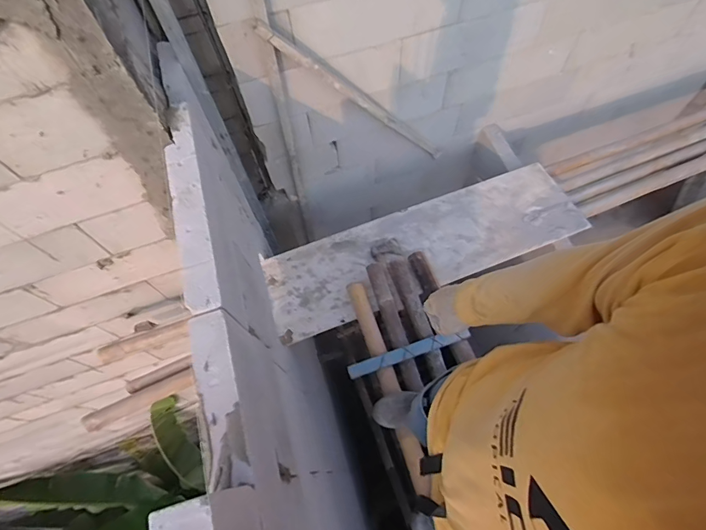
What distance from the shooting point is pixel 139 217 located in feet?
4.095

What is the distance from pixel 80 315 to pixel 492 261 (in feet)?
5.326

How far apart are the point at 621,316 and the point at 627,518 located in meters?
0.102

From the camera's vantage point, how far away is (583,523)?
21.2 centimetres

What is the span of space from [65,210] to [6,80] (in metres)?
0.392

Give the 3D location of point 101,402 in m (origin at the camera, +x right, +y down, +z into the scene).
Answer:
(-1.440, 0.790, 2.330)

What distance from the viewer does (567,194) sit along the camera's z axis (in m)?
1.708

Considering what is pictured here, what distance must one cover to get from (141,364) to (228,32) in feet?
5.457

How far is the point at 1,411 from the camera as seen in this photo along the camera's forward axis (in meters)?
1.988

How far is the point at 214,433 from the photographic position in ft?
2.313

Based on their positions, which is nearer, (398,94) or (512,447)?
(512,447)

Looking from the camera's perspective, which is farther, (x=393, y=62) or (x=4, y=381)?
(x=4, y=381)

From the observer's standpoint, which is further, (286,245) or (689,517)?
(286,245)

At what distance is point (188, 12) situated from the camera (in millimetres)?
1185

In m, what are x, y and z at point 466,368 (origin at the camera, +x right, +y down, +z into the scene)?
(0.171, 0.156, 0.614)

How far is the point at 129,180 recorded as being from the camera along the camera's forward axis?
111.7cm

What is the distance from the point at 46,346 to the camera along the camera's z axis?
1.668 metres

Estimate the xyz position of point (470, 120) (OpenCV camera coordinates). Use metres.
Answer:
(0.550, -0.676, 1.911)

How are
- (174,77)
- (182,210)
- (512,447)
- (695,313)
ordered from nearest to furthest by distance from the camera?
(695,313), (512,447), (182,210), (174,77)

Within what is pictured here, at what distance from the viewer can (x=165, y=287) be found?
5.319 ft

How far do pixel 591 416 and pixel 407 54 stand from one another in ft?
5.034

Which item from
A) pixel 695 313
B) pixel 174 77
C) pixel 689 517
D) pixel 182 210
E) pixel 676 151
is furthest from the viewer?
pixel 676 151

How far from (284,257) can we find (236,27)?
80.6 cm
